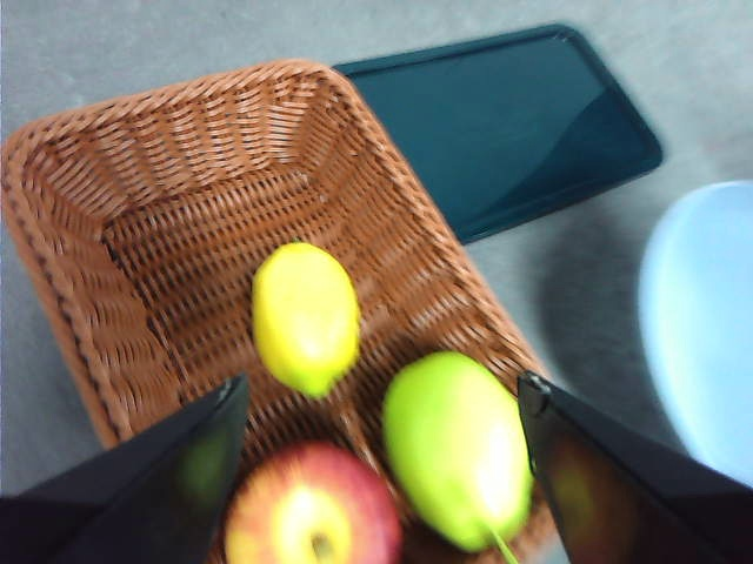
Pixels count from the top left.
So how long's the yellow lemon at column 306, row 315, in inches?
Around 3.1 in long.

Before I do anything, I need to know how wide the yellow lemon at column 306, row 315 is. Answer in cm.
5.5 cm, roughly.

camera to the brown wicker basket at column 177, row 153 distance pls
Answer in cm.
It's 31.4 cm away.

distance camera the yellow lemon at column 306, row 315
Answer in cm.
Maybe 26.3 cm.

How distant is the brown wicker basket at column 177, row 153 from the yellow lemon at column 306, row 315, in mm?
It comes to 134 mm.

